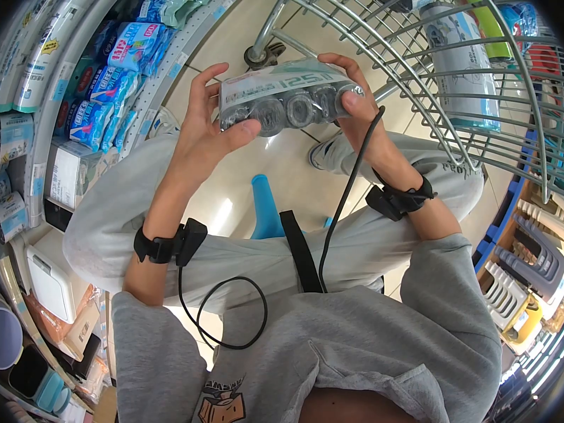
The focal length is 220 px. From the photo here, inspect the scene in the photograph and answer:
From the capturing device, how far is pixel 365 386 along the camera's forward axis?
0.130m

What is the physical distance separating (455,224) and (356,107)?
26.9 cm

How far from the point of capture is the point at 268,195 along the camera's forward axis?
0.650 meters

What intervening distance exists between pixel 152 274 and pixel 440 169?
489 mm

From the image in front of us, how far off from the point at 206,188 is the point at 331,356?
663 mm

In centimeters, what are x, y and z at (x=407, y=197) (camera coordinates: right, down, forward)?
(18.0, -2.0, 27.4)

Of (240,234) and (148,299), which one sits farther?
(240,234)

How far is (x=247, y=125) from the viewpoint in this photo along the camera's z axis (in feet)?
0.559

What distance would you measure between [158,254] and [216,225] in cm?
54.9

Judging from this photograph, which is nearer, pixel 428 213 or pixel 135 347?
pixel 135 347

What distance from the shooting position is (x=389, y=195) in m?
0.310

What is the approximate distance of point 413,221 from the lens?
314mm

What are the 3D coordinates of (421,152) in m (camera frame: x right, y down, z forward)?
(0.287, -0.121, 0.368)

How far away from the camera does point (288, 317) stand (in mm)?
269

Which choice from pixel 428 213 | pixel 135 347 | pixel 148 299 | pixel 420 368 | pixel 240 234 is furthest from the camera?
pixel 240 234

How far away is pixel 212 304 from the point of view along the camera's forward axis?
361mm

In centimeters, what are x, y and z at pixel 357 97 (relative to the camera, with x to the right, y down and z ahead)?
(6.9, -10.3, 17.0)

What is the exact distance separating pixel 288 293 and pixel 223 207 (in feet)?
1.526

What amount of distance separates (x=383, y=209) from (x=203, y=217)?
0.624 m

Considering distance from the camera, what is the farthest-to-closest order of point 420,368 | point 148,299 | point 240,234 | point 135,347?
point 240,234 > point 148,299 > point 135,347 > point 420,368

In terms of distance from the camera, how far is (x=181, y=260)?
28.9 centimetres

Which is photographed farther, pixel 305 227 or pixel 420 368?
pixel 305 227

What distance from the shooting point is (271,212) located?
58.7cm
